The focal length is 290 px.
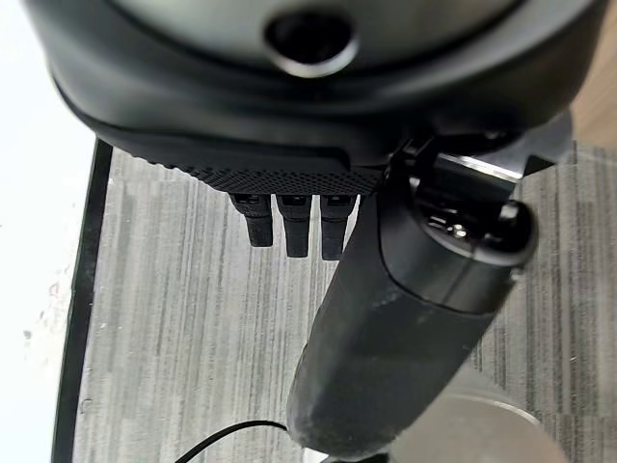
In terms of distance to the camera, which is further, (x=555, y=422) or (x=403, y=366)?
(x=555, y=422)

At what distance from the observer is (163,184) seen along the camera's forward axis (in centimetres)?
71.2

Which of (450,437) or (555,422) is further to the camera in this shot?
(555,422)

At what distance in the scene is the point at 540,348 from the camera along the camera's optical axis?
1.790 ft

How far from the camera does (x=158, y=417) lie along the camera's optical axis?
2.066 feet

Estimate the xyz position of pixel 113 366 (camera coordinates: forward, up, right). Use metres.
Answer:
(0.659, -0.277, -0.470)

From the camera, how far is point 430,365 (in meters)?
0.084

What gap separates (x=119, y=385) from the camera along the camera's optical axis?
2.134ft

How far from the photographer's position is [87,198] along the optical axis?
0.681 m

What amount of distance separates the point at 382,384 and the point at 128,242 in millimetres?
770

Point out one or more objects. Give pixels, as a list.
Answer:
- black band (78, 367)

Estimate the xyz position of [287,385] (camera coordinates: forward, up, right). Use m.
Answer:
(0.604, -0.293, -0.072)

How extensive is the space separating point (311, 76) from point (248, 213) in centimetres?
9.3

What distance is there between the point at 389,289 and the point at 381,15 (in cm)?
5.1

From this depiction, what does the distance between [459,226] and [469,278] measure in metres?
0.010

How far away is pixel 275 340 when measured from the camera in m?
0.623

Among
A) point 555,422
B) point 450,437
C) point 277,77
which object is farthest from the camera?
point 555,422

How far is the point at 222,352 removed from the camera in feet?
2.080
